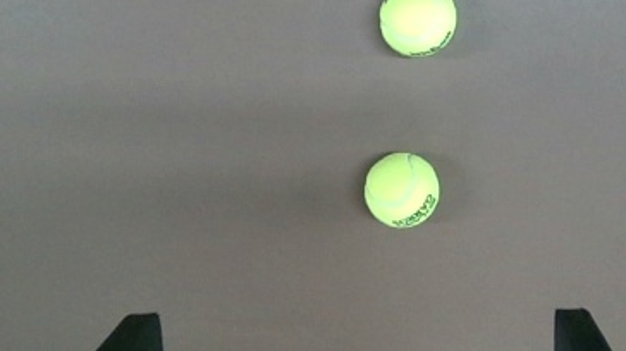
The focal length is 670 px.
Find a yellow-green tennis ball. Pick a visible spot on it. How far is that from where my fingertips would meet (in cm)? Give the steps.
Where the fingertips would meet: at (359, 322), depth ≈ 16.4 cm
Yellow-green tennis ball: at (401, 184), depth ≈ 57.3 cm
Forward = object depth - fingertip depth = 57.3 - 16.4 = 40.9 cm
Right of the fingertips ≈ 0.9 cm
Down from the fingertips ≈ 3.0 cm
Total distance = sqrt(forward^2 + right^2 + down^2) = sqrt(40.9^2 + 0.9^2 + 3.0^2) = 41.0 cm
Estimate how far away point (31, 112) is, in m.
0.63
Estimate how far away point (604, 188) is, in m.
0.63
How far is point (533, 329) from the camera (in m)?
0.64
